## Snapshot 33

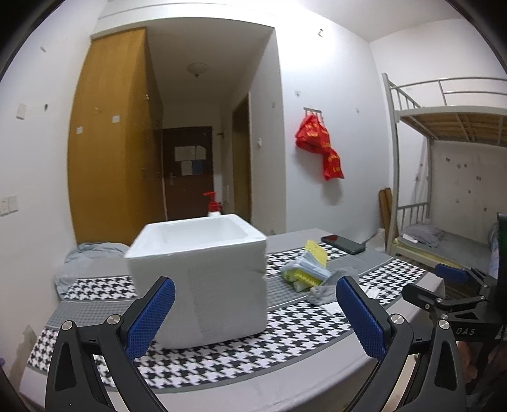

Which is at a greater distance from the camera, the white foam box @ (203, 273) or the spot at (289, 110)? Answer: Ranking the white foam box @ (203, 273) and the spot at (289, 110) by depth, the farther comes out as the spot at (289, 110).
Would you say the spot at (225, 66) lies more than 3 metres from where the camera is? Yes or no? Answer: no
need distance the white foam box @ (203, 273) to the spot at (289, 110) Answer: The white foam box @ (203, 273) and the spot at (289, 110) sit about 1.62 metres from each other.
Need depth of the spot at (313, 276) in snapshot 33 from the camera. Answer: The z-distance from the camera to the spot at (313, 276) in snapshot 33 is 0.39 metres.
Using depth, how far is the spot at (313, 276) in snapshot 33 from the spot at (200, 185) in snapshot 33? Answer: As the crow flies, the spot at (313, 276) in snapshot 33 to the spot at (200, 185) in snapshot 33 is 3.78 metres.
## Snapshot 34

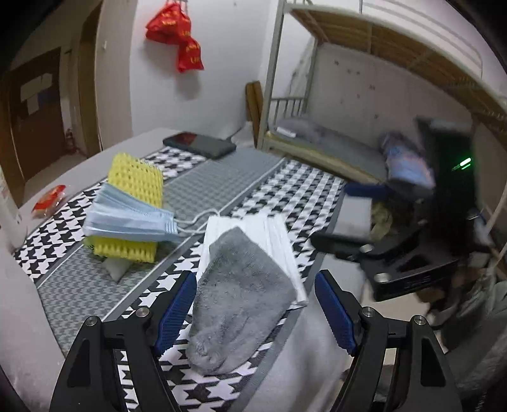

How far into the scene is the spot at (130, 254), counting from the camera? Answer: Relative to the camera, the spot at (130, 254) sits at a depth of 0.15 metres.
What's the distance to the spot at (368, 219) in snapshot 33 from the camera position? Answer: Looking through the camera, the spot at (368, 219) in snapshot 33 is about 2.04 metres away.
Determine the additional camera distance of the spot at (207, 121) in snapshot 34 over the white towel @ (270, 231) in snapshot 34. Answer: Taking the white towel @ (270, 231) in snapshot 34 as the reference, the spot at (207, 121) in snapshot 34 is farther away by 1.35 metres.
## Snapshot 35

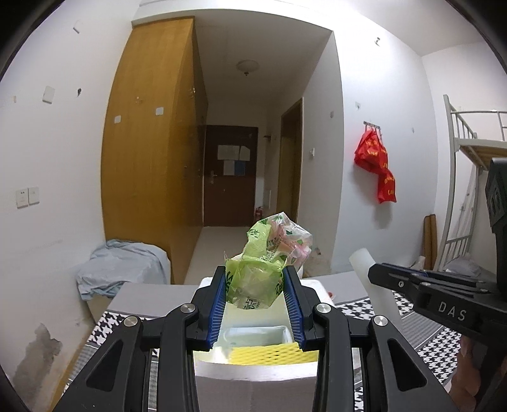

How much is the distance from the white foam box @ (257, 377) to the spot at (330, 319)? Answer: The white foam box @ (257, 377) and the spot at (330, 319) are 0.10 metres apart.
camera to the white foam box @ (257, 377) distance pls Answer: In camera coordinates, the white foam box @ (257, 377) has a depth of 0.12 metres.
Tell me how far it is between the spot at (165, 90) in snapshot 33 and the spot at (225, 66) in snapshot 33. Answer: From the spot at (165, 90) in snapshot 33 to the spot at (225, 66) in snapshot 33 it is 1.24 metres.
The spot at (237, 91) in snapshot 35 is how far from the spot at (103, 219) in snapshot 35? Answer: The distance of the spot at (103, 219) in snapshot 35 from the spot at (237, 91) in snapshot 35 is about 2.98 metres.
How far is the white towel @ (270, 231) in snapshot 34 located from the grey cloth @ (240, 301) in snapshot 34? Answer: The straight-line distance between the white towel @ (270, 231) in snapshot 34 and the grey cloth @ (240, 301) in snapshot 34 is 0.11 metres.
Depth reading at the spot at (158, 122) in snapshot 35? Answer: Seen from the camera, the spot at (158, 122) in snapshot 35 lies at a depth of 1.14 metres.
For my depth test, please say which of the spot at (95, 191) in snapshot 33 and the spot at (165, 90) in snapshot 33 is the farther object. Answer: Of the spot at (95, 191) in snapshot 33 and the spot at (165, 90) in snapshot 33, the one with the larger depth is the spot at (165, 90) in snapshot 33.
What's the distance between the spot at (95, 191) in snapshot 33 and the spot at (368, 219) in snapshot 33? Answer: A straight line from the spot at (95, 191) in snapshot 33 to the spot at (368, 219) in snapshot 33 would be 2.75 metres long.
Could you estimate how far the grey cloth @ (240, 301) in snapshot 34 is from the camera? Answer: The grey cloth @ (240, 301) in snapshot 34 lies at roughly 0.13 metres from the camera.
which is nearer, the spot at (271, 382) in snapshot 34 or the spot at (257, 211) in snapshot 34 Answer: Of the spot at (271, 382) in snapshot 34 and the spot at (257, 211) in snapshot 34, the camera is closer to the spot at (271, 382) in snapshot 34.
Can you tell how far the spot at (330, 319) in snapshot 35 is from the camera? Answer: The spot at (330, 319) in snapshot 35 appears at a camera distance of 0.07 metres.
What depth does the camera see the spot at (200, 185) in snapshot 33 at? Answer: In camera coordinates, the spot at (200, 185) in snapshot 33 has a depth of 3.86 metres.
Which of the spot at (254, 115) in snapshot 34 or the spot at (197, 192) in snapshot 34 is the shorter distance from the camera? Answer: Of the spot at (254, 115) in snapshot 34 and the spot at (197, 192) in snapshot 34, the lower depth value goes to the spot at (197, 192) in snapshot 34.
